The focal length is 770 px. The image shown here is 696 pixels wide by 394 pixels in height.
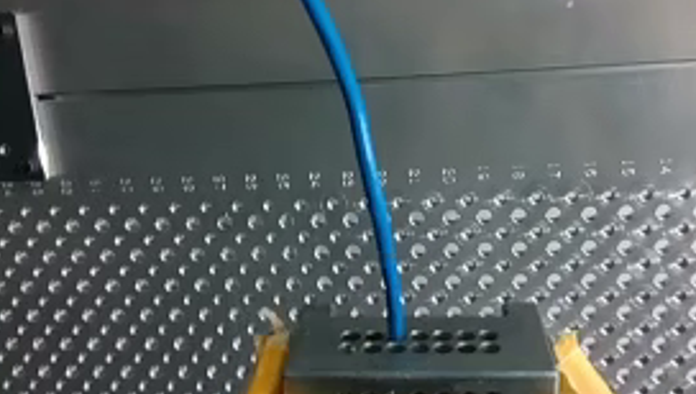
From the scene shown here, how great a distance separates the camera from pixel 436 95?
0.435m

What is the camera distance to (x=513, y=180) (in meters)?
0.436

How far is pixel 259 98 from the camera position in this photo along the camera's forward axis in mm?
458

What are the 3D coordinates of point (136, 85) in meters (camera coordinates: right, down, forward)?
(-0.124, -0.065, 0.473)

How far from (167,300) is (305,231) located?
10.5 cm

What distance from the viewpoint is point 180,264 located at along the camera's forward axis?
49.4cm

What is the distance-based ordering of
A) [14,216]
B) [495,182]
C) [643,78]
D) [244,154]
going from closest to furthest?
1. [643,78]
2. [495,182]
3. [244,154]
4. [14,216]

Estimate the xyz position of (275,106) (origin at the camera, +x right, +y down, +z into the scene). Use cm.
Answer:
(-4.2, -5.2, 45.8)

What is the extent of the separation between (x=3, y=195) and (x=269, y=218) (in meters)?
0.174

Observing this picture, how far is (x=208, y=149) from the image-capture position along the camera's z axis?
1.550 feet

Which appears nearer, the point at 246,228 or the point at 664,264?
the point at 664,264

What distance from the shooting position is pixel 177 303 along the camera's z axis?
1.642 feet

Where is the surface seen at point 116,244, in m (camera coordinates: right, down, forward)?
(-0.146, 0.031, 0.500)

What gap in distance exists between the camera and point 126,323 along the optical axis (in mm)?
512

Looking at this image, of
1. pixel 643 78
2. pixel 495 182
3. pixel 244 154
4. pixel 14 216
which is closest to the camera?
pixel 643 78

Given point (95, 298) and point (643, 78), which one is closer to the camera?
point (643, 78)

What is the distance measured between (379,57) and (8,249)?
274 mm

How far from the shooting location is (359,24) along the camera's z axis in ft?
1.431

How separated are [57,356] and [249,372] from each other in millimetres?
134

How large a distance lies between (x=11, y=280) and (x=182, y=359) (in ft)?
0.407

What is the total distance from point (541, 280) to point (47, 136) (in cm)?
31.3

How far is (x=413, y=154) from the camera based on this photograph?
445 mm

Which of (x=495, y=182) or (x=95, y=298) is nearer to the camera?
(x=495, y=182)
